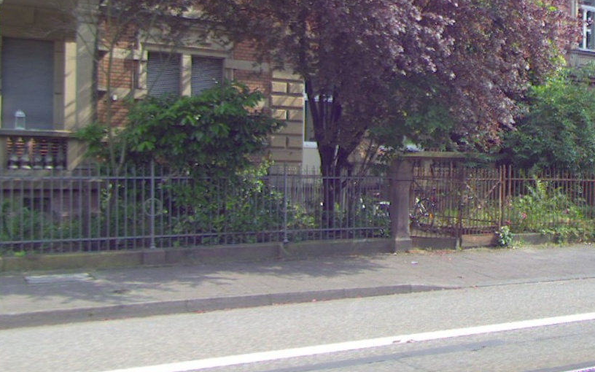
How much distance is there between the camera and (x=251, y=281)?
9.06 metres

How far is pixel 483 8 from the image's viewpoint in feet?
36.7

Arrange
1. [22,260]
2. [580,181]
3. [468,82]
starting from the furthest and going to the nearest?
[580,181]
[468,82]
[22,260]

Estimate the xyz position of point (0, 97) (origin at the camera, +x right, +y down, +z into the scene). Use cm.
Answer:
(-604, -177, 1543)

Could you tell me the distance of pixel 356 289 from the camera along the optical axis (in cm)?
918

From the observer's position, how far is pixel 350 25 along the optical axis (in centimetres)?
944

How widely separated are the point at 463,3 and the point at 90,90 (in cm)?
730

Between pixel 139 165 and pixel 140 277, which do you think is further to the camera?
pixel 139 165

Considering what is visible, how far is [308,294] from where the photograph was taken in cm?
887

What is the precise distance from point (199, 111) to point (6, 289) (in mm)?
3520

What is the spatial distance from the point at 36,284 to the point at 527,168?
11.9 meters

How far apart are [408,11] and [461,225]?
6.19m

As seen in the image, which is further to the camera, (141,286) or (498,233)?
(498,233)

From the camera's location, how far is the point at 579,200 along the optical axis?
15.7 m

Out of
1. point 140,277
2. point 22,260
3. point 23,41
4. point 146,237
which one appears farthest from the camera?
point 23,41

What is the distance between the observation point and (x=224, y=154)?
11078 mm

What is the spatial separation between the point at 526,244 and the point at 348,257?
405cm

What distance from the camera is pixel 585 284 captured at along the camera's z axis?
929cm

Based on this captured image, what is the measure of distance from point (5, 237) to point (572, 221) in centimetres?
1047

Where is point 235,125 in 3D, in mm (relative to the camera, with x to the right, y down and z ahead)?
(-916, -871, 10966)

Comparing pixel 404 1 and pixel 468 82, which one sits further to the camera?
pixel 468 82

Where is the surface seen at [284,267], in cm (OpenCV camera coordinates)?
(-15, 110, 1023)

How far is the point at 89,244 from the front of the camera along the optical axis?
35.0 ft
